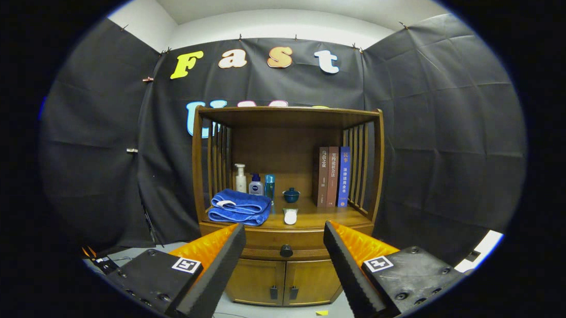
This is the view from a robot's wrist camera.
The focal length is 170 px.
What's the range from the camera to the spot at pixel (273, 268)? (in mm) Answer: 436 mm
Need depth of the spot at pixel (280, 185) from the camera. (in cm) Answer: 78.7 cm
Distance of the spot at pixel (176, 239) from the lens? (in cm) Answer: 105.2 cm
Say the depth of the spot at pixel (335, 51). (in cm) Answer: 119.2 cm
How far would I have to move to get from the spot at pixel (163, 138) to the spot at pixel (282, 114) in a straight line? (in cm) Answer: 104.4 cm
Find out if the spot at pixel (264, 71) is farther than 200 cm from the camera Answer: no
